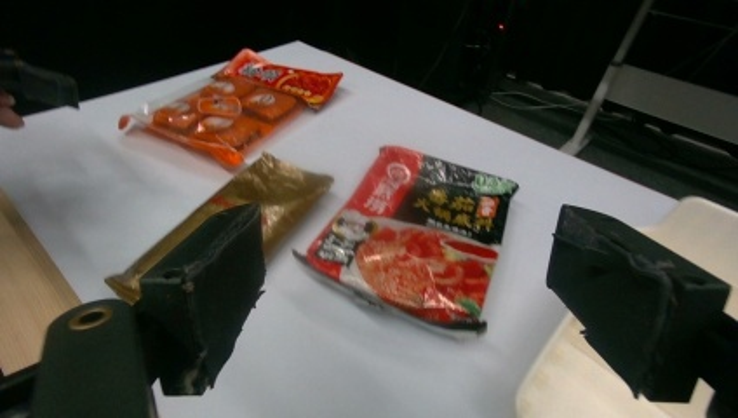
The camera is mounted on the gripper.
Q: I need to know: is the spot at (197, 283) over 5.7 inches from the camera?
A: no
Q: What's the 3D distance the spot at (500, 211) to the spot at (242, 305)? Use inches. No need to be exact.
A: approximately 13 inches
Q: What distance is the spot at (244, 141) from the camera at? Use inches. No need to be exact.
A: approximately 17 inches
